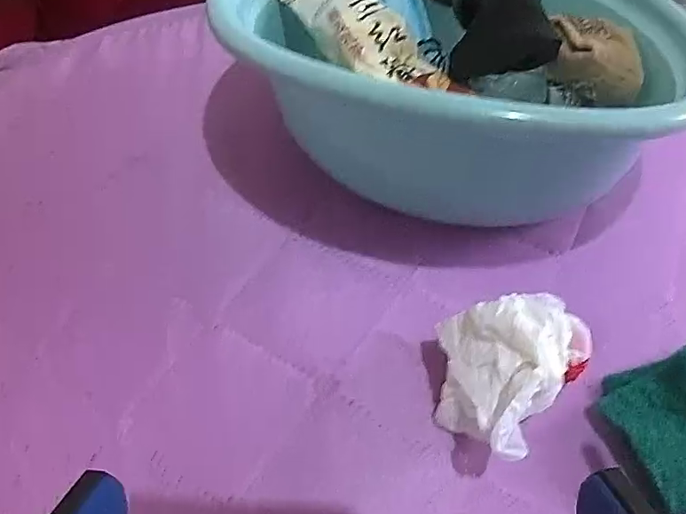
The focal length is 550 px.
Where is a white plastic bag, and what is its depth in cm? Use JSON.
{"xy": [512, 351], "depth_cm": 18.2}
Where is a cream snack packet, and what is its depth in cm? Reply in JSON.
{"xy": [354, 27], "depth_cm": 25.1}
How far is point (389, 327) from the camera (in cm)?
23.0
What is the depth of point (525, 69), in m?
0.270
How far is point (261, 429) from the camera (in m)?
0.202
